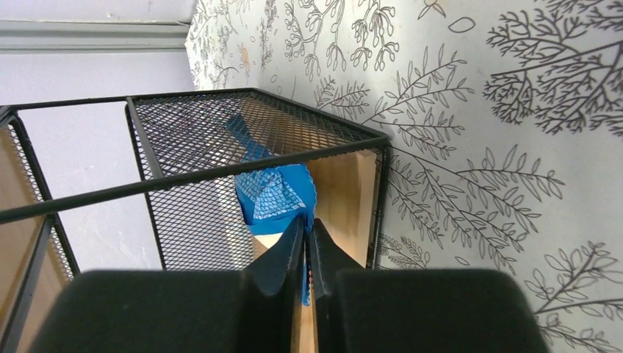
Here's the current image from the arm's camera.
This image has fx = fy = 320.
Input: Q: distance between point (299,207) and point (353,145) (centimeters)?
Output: Around 3.7 cm, point to point.
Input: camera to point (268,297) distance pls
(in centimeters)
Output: Roughly 4.3 cm.
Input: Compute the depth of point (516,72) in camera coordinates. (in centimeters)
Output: I'd estimate 9.1 cm.
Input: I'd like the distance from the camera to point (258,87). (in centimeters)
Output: That's 25.5 cm.
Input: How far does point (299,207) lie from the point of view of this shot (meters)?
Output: I'd estimate 0.140 m.
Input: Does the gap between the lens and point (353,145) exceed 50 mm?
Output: yes
